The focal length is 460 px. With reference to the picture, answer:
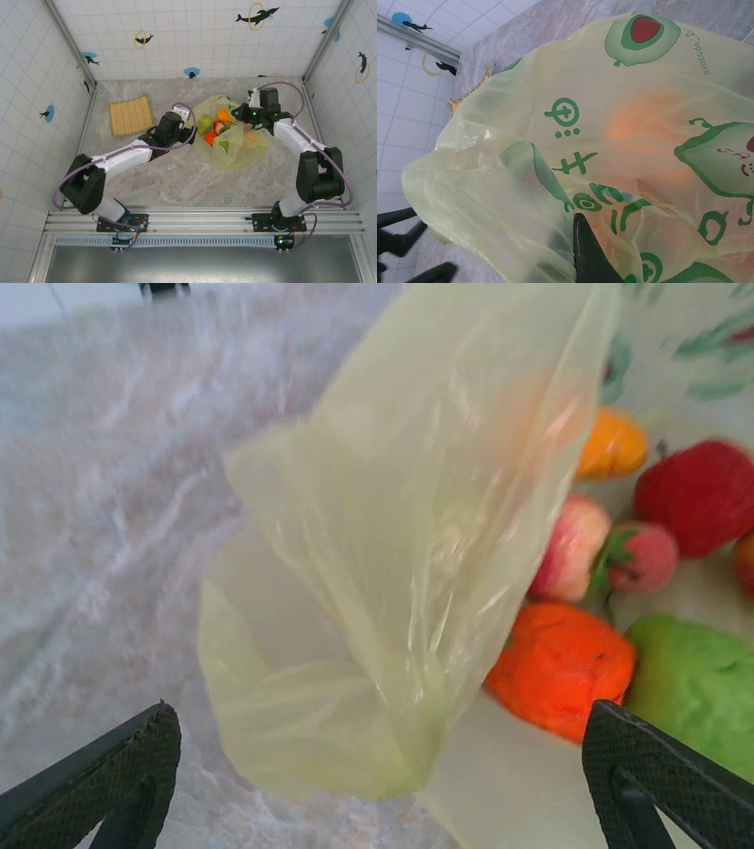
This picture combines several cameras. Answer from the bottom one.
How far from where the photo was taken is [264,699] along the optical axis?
0.231 meters

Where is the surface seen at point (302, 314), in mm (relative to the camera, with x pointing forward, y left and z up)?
(383, 61, 212)

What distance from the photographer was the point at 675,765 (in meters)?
0.067

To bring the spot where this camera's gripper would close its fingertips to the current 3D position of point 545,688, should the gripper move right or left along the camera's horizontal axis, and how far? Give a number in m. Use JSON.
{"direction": "right", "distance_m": 0.073}

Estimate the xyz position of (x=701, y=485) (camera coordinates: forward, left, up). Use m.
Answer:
(0.247, -0.176, 0.045)

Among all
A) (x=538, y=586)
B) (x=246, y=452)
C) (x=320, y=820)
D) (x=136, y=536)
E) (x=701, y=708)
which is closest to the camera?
(x=701, y=708)

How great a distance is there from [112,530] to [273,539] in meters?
0.098

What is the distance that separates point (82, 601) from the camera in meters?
0.253

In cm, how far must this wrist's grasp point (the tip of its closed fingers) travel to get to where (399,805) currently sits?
14.1

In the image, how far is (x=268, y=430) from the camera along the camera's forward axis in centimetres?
31.8

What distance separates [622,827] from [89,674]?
24.4 centimetres

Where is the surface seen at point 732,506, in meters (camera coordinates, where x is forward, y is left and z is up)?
(0.242, -0.189, 0.033)

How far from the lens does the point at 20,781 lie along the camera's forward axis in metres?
0.210

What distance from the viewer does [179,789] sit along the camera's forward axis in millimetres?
211

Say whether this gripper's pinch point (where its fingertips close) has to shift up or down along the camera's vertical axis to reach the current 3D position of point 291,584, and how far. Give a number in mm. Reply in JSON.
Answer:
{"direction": "up", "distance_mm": 24}

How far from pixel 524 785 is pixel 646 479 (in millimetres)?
188

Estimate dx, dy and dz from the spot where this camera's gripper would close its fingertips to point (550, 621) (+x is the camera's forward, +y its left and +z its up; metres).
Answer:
(0.114, -0.078, 0.008)

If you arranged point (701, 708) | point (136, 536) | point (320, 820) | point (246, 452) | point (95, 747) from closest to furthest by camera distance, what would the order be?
point (95, 747), point (701, 708), point (320, 820), point (136, 536), point (246, 452)

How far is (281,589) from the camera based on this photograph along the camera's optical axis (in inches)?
10.33

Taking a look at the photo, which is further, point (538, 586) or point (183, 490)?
point (183, 490)

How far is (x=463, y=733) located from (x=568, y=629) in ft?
0.244

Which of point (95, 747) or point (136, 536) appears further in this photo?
point (136, 536)

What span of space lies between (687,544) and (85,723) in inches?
13.02

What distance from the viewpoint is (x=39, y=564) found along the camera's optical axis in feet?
0.859

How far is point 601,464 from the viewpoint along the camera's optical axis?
0.243m

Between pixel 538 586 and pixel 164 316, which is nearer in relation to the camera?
pixel 538 586

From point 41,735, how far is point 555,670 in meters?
0.241
